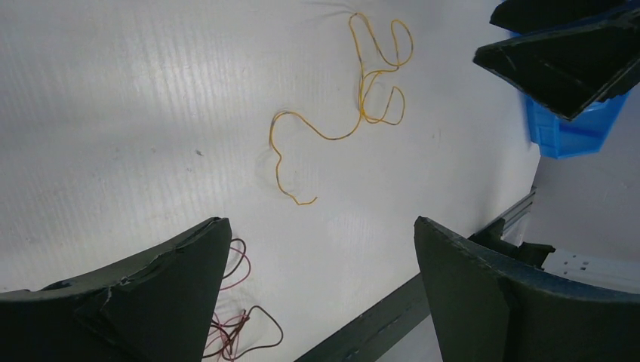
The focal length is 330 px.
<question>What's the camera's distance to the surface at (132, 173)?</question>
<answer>21.0 cm</answer>
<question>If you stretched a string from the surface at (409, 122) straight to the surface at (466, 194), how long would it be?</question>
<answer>24.4 cm</answer>
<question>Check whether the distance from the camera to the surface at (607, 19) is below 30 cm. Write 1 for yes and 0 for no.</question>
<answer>1</answer>
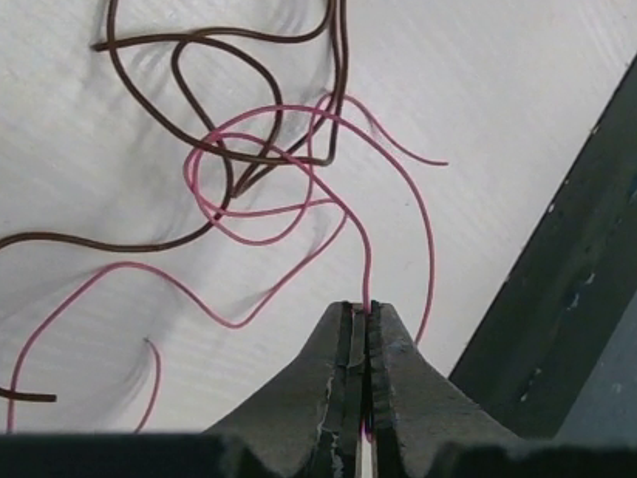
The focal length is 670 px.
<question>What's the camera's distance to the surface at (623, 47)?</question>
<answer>30.4 cm</answer>
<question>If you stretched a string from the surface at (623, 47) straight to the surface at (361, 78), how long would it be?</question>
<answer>16.2 cm</answer>
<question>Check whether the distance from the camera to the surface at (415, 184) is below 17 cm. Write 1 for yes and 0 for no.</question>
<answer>0</answer>
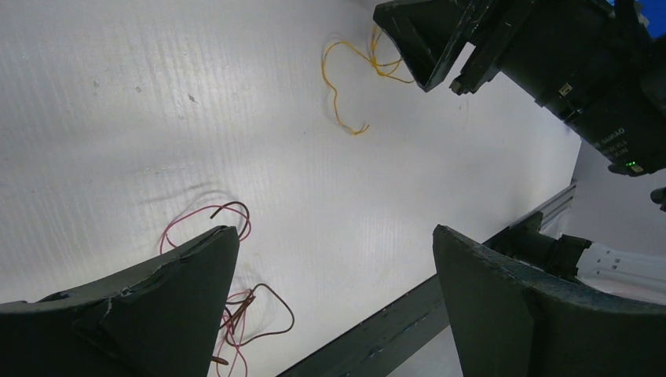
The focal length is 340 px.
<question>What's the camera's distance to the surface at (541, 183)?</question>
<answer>66.1 cm</answer>
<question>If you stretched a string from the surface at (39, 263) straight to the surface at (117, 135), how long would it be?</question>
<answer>8.4 cm</answer>
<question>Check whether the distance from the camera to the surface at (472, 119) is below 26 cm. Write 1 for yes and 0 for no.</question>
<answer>0</answer>
